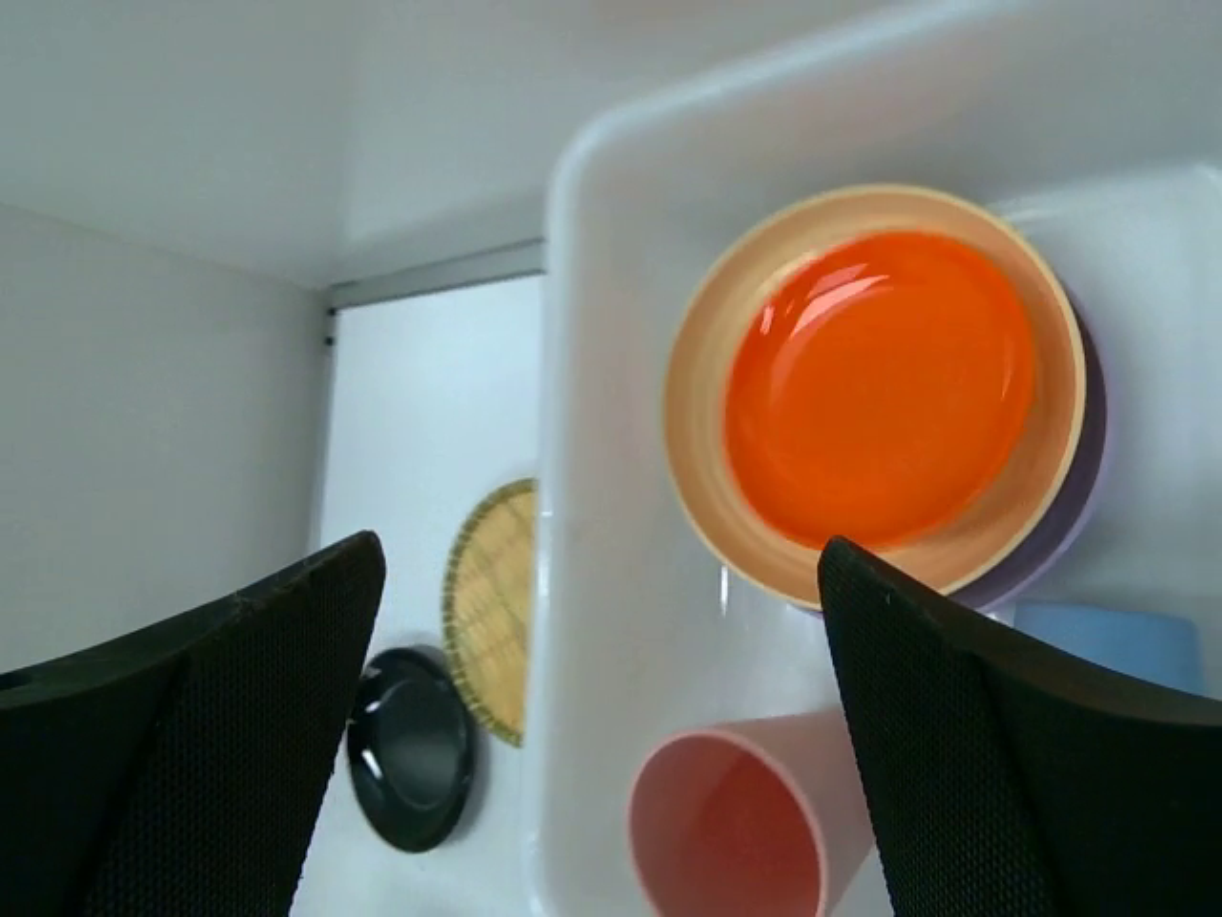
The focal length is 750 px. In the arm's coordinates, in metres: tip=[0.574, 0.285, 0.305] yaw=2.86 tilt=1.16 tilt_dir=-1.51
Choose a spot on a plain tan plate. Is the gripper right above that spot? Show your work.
Plain tan plate: pixel (965, 549)
Spot straight below the gripper: (959, 571)
Error right in the picture ≈ 0.013 m
Error up in the picture ≈ 0.009 m
Picture right, in the arm's axes = (cos(yaw), sin(yaw)) = (cos(2.86), sin(2.86)) = (-0.961, 0.278)
Picture up, in the arm's axes = (-sin(yaw), cos(yaw)) = (-0.278, -0.961)
Move = error right × picture right + error up × picture up = 0.013 × (-0.961, 0.278) + 0.009 × (-0.278, -0.961) = (-0.015, -0.005) m
New position = tip + move = (0.574, 0.285) + (-0.015, -0.005) = (0.559, 0.280) m
Length of the move = √((-0.015)² + (-0.005)²) = 0.016 m
Lined up (within 0.02 m)? 0.016 < 0.02, so yes
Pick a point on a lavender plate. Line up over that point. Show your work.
Lavender plate: pixel (1051, 539)
Spot straight below the gripper: (959, 571)
Error right in the picture ≈ 0.044 m
Error up in the picture ≈ 0.012 m
Picture right, in the arm's axes = (cos(yaw), sin(yaw)) = (cos(2.86), sin(2.86)) = (-0.961, 0.278)
Picture up, in the arm's axes = (-sin(yaw), cos(yaw)) = (-0.278, -0.961)
Move = error right × picture right + error up × picture up = 0.044 × (-0.961, 0.278) + 0.012 × (-0.278, -0.961) = (-0.046, 0.001) m
New position = tip + move = (0.574, 0.285) + (-0.046, 0.001) = (0.528, 0.286) m
Length of the move = √((-0.046)² + 0.001²) = 0.046 m
Lined up before the move (within 0.02 m)? 0.046 ≥ 0.02, so no
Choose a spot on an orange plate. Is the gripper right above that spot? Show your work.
Orange plate: pixel (884, 373)
Spot straight below the gripper: (959, 571)
Error right in the picture ≈ -0.018 m
Error up in the picture ≈ 0.092 m
Picture right, in the arm's axes = (cos(yaw), sin(yaw)) = (cos(2.86), sin(2.86)) = (-0.961, 0.278)
Picture up, in the arm's axes = (-sin(yaw), cos(yaw)) = (-0.278, -0.961)
Move = error right × picture right + error up × picture up = -0.018 × (-0.961, 0.278) + 0.092 × (-0.278, -0.961) = (-0.008, -0.093) m
New position = tip + move = (0.574, 0.285) + (-0.008, -0.093) = (0.566, 0.192) m
Length of the move = √((-0.008)² + (-0.093)²) = 0.093 m
Lined up (within 0.02 m)? 0.093 ≥ 0.02, so no
